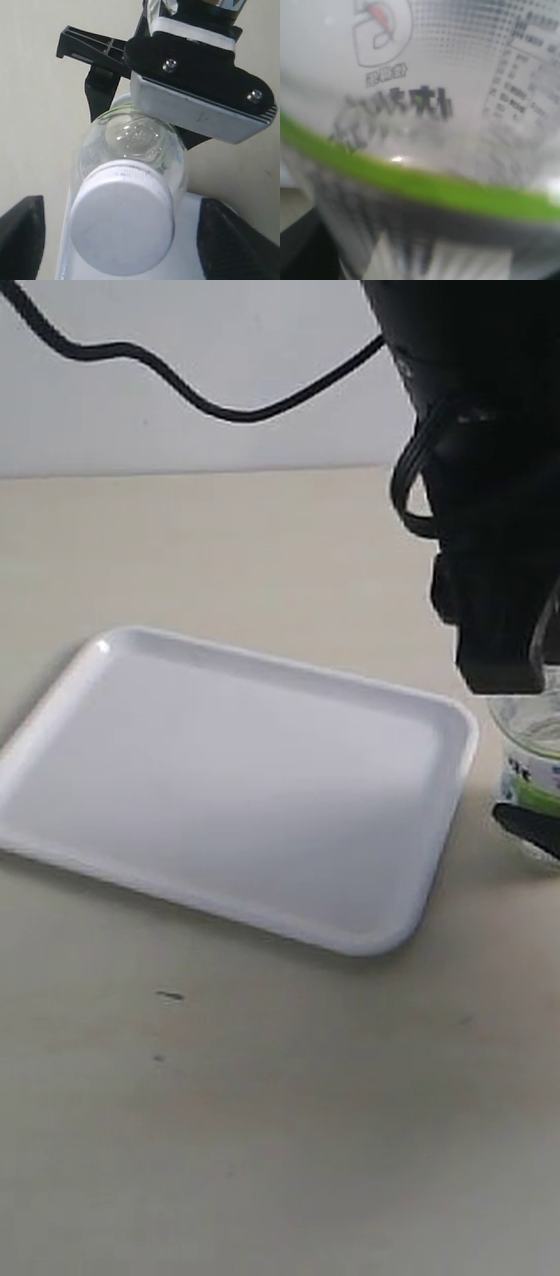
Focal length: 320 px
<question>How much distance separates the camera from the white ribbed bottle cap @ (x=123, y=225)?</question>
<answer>I'd estimate 11.0 cm.</answer>
